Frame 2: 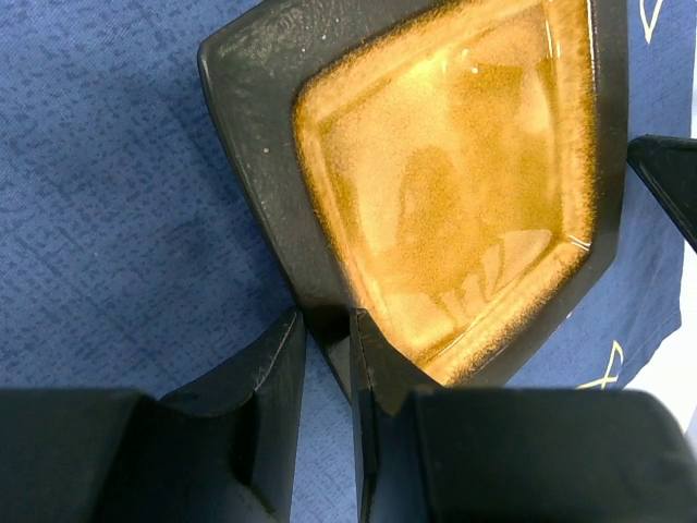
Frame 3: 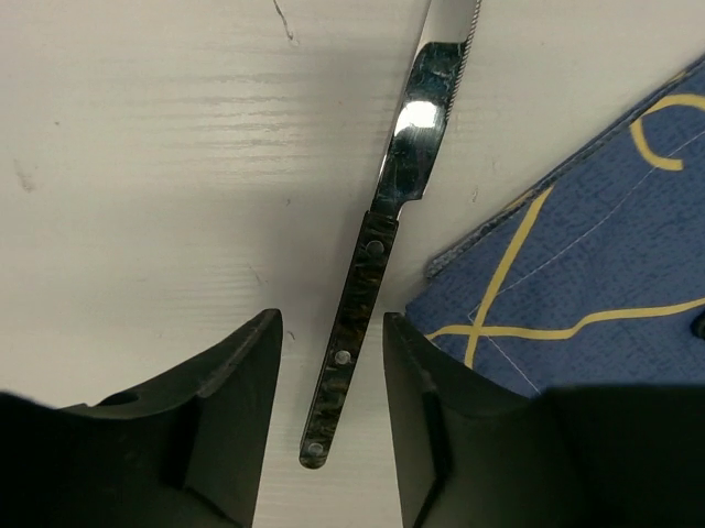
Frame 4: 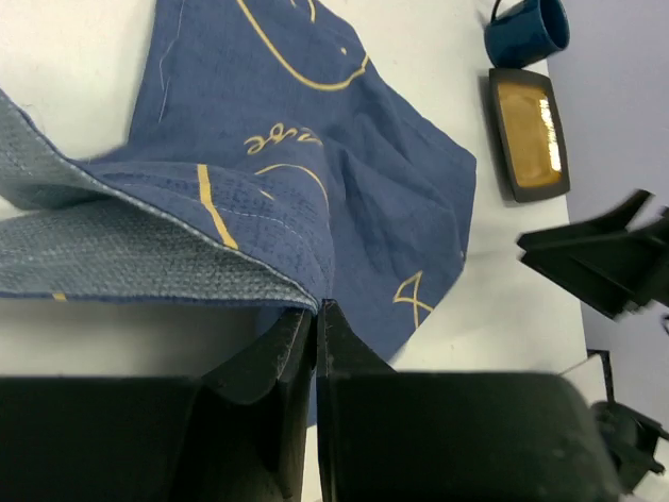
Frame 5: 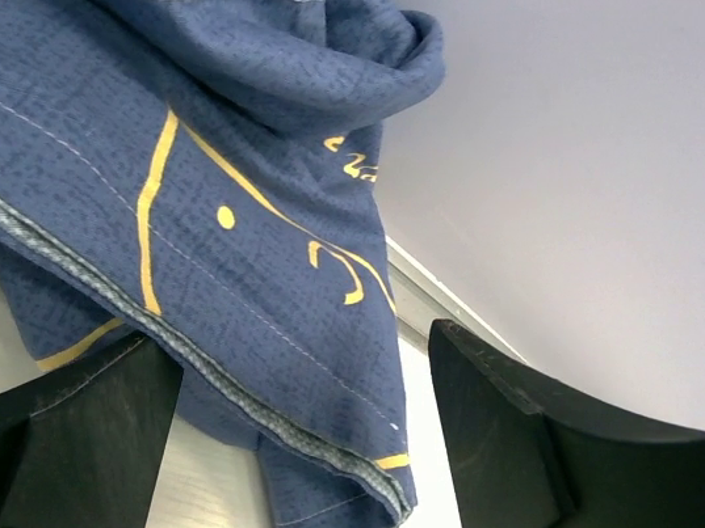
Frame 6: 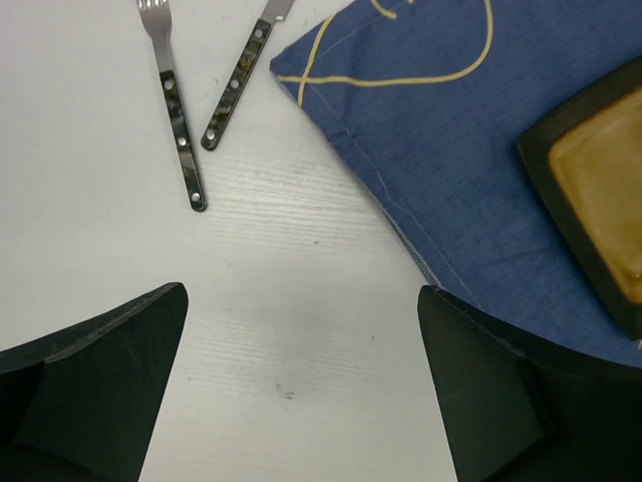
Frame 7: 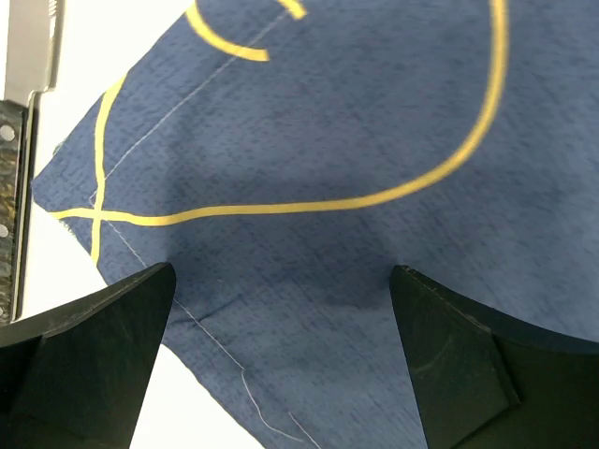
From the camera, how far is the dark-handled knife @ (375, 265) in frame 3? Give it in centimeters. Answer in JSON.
{"answer_cm": 15.7}

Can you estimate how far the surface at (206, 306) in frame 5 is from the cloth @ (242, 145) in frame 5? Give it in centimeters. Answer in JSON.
{"answer_cm": 5.9}

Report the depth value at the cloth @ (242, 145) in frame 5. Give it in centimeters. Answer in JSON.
{"answer_cm": 16.7}

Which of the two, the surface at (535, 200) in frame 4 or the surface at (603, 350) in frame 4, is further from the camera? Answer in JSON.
{"answer": "surface at (603, 350) in frame 4"}

